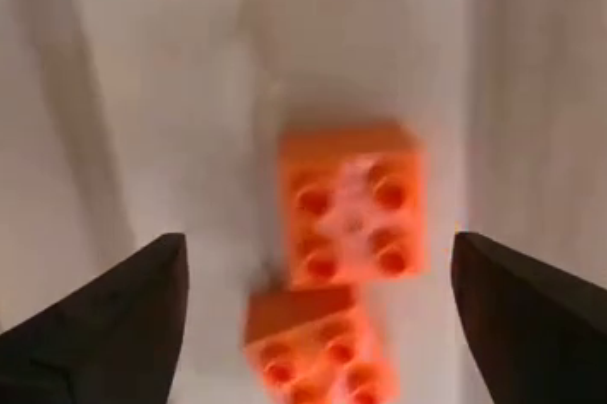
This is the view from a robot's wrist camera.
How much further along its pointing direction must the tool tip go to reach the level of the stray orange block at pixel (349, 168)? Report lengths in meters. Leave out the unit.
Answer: 0.017
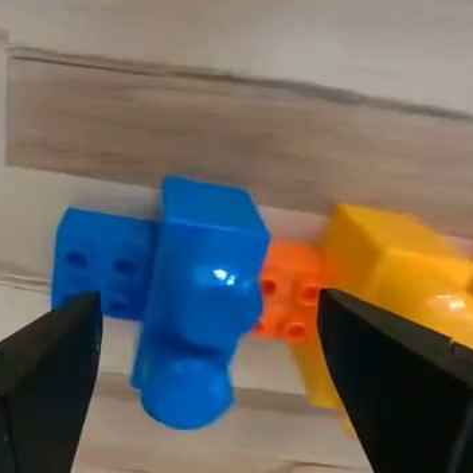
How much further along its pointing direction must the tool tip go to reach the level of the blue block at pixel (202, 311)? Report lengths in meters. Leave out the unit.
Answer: 0.009
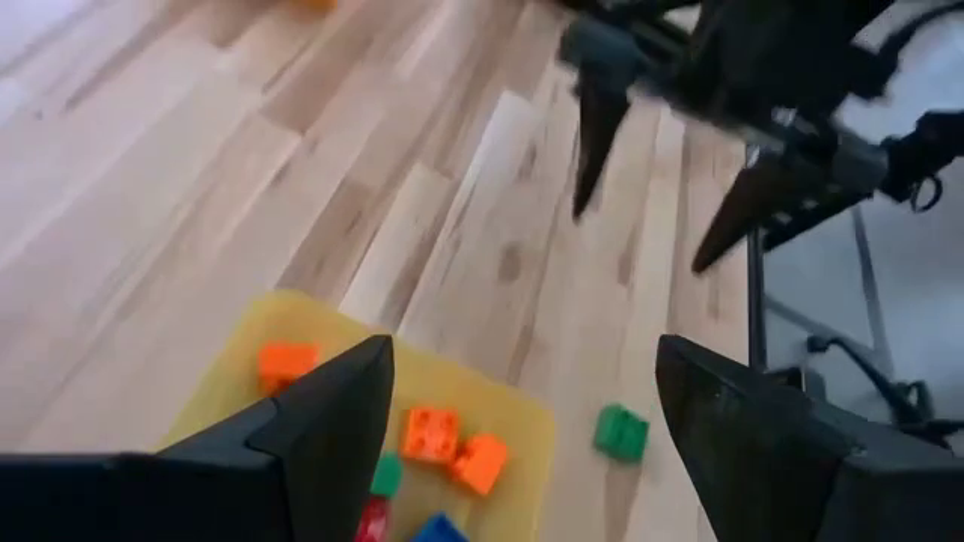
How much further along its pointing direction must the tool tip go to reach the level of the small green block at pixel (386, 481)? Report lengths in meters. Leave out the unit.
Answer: 0.124
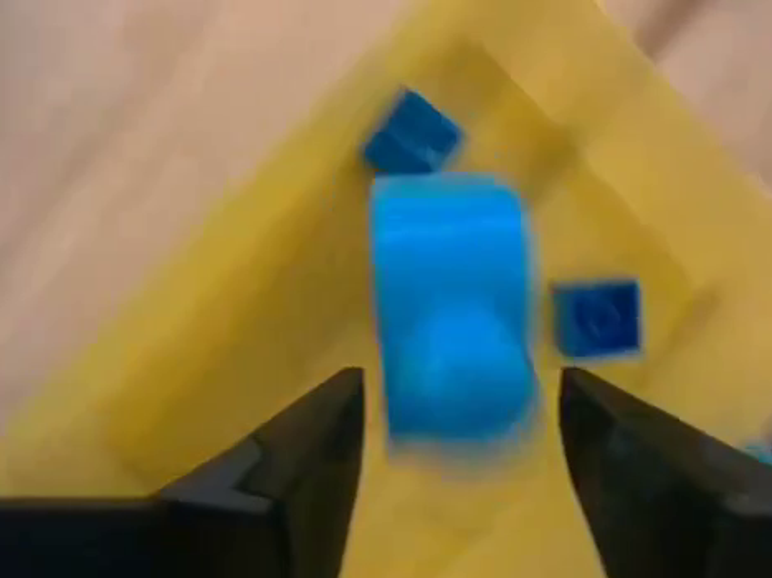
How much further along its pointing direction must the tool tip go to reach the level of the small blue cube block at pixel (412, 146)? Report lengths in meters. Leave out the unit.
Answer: 0.116
